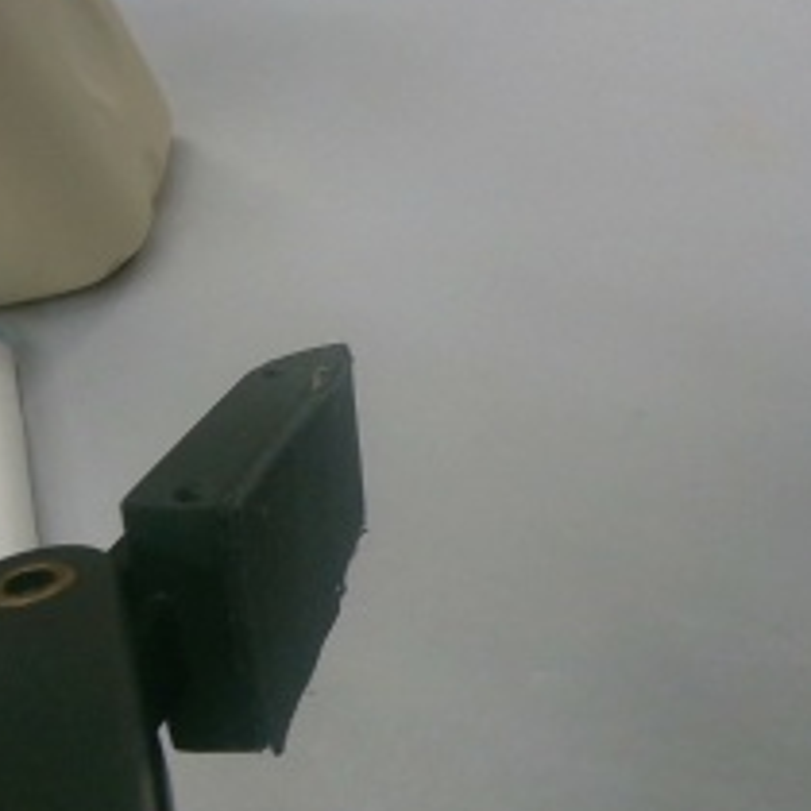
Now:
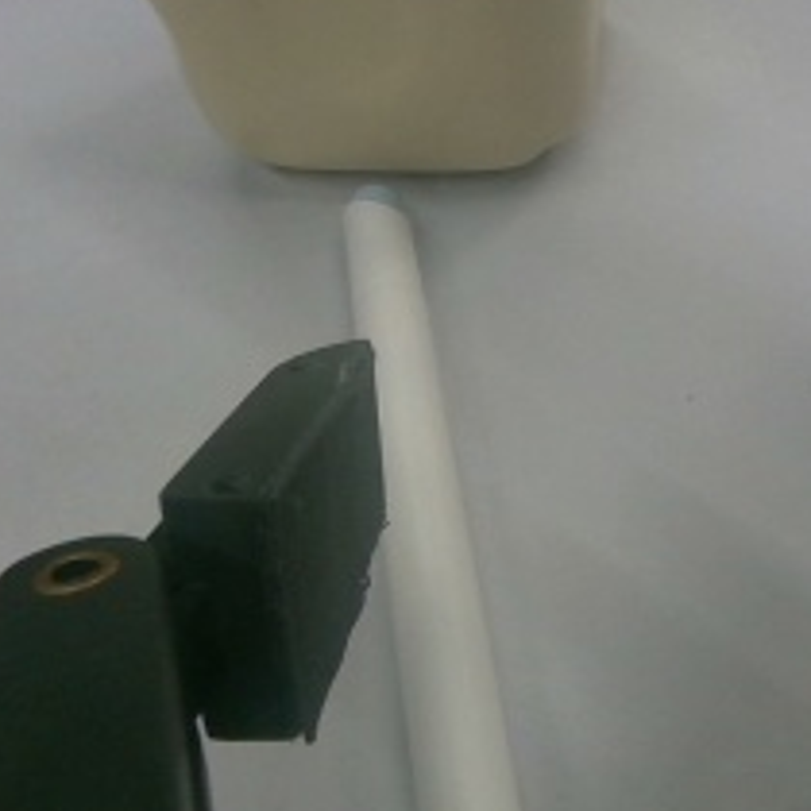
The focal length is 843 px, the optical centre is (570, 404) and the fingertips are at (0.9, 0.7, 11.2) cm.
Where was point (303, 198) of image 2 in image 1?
out of view
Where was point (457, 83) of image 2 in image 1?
[9, 230]
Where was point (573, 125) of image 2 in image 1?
[144, 235]
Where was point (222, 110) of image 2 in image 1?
out of view
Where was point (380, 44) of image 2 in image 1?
out of view
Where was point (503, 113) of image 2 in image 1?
[61, 244]
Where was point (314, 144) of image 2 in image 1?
out of view
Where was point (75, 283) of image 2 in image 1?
out of view
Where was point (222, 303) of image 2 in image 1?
out of view
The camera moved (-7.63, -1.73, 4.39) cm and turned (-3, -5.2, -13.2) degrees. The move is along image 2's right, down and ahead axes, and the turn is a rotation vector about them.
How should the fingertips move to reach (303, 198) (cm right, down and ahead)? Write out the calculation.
Same point in image 1: out of view, so can't triangulate
Depth ≈ 17.9 cm
Right of the camera = (x - centre x) * depth / focal length = (303 - 570) * 17.9 / 843 = -5.7 cm
Down from the camera = (y - centre y) * depth / focal length = (198 - 404) * 17.9 / 843 = -4.4 cm
Offset = (right, down, depth) - fingertips = (-5.7, -4.4, 17.9) - (0.9, 0.7, 11.2) = (-6.6, -5.1, 6.7) cm
Between the fingers? no
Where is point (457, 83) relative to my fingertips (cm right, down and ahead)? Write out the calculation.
Same point in image 1: (9, 230)
Lens distortion: small
With the camera's turn undone = (9, 230) rotated by (3, 5.2, 13.2) degrees = (161, 83)
Disparity in x = 161 - 457 = -296 px
Pixels from centre = 161 - 570 = -409 px
Depth = (focal length * move right - pixels from centre * move ahead) / disparity = (843 * (-7.63) - (-409) * 4.39) / (-296) = (-6432.09 - (-1795.51)) / (-296) = -4636.58 / (-296) = 15.7 cm
Right of the camera = (x - centre x) * depth / focal length = (457 - 570) * 15.7 / 843 = -2.1 cm
Down from the camera = (y - centre y) * depth / focal length = (83 - 404) * 15.7 / 843 = -6.0 cm
Offset = (right, down, depth) - fingertips = (-2.1, -6.0, 15.7) - (0.9, 0.7, 11.2) = (-3.0, -6.7, 4.5) cm
Between the fingers? no
